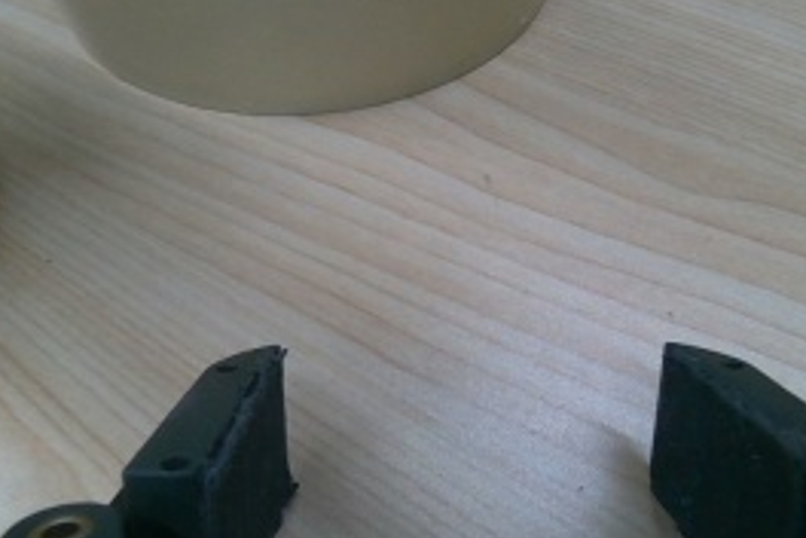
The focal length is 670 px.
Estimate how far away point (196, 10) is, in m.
0.13
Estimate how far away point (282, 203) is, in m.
0.14
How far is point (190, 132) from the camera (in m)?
0.15
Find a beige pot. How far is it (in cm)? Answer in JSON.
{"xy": [251, 47], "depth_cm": 13.6}
